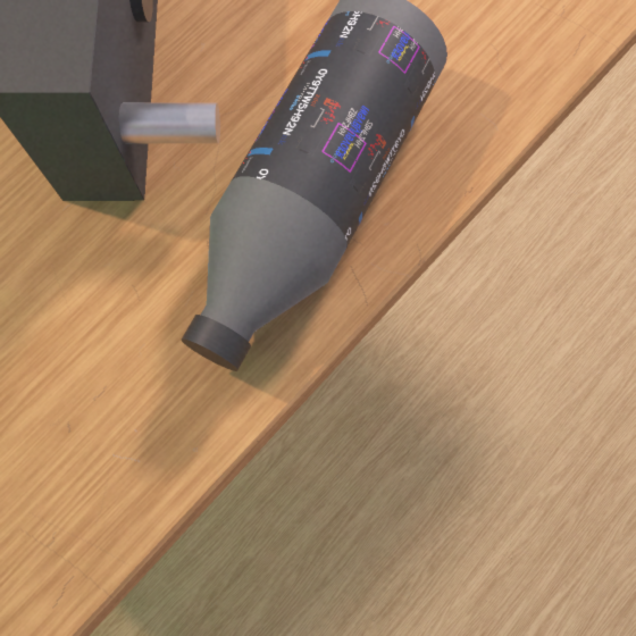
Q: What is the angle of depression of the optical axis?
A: 74 degrees
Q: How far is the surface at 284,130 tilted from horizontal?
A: 28 degrees
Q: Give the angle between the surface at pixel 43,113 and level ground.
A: 90 degrees
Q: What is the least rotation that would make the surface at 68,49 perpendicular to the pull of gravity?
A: 0 degrees
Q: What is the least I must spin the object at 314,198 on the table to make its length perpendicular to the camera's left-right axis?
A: 28 degrees
